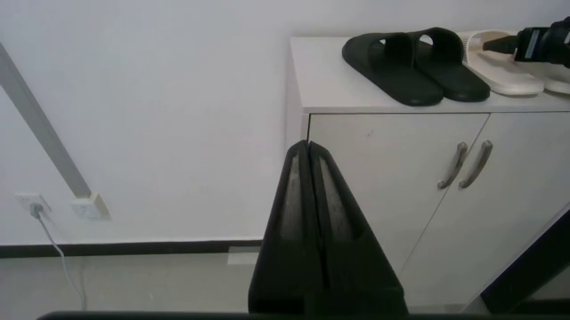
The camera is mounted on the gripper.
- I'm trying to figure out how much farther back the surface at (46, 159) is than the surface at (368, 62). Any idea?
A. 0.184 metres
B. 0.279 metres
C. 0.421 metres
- B. 0.279 metres
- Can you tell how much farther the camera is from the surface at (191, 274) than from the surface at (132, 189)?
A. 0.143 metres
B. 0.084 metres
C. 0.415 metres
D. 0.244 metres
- A. 0.143 metres
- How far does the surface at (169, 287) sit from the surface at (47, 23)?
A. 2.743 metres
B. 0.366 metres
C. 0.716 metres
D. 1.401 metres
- C. 0.716 metres
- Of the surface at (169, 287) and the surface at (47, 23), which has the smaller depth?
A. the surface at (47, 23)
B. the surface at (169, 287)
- A. the surface at (47, 23)
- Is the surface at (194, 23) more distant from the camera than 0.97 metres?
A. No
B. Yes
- A. No
